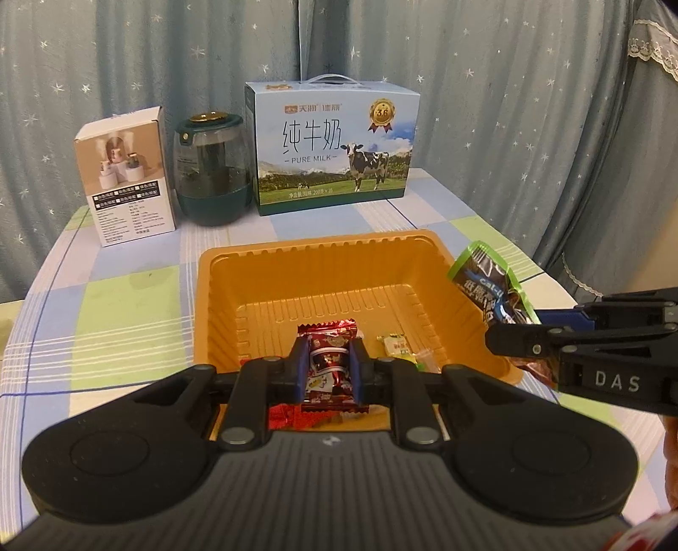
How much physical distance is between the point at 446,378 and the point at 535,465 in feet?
0.155

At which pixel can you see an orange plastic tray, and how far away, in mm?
(297, 271), 349 mm

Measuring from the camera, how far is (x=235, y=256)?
322 millimetres

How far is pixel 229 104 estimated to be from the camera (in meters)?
0.569

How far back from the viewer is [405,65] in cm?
60.3

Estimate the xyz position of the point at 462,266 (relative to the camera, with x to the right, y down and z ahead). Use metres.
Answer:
(0.080, -0.001, 0.181)

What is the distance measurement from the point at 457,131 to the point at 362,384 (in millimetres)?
848

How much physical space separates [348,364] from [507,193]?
1.151 meters

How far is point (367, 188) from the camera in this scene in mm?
546

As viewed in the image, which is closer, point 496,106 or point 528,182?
point 496,106

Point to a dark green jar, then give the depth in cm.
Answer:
(212, 170), 41.0 cm

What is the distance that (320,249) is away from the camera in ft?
1.122

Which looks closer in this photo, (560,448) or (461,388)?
(560,448)

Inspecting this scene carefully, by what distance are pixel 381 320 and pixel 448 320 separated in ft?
0.248

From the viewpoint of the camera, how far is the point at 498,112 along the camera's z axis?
0.819 m

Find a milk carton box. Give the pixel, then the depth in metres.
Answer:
(333, 144), 0.473 metres

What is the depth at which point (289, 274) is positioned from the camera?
348 mm

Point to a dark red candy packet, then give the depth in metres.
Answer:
[329,360], 0.146 metres

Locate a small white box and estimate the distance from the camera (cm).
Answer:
(127, 174), 37.4 cm

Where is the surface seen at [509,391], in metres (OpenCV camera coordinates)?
(0.050, 0.035, 0.073)

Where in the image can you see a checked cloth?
(119, 305)

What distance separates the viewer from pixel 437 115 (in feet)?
2.374

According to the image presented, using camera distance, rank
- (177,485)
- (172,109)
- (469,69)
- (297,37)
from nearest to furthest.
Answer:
1. (177,485)
2. (297,37)
3. (172,109)
4. (469,69)
